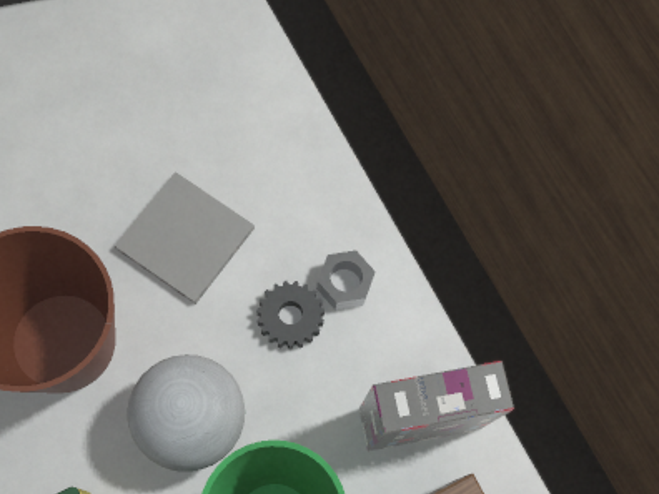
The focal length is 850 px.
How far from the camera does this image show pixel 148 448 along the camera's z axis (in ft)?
1.506

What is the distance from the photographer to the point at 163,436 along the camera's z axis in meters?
0.452

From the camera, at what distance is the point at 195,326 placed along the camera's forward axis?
53.5cm

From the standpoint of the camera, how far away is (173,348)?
0.530m

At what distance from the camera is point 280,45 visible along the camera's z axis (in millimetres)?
608

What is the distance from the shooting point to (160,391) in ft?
1.498

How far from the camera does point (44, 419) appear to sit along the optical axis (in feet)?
1.673

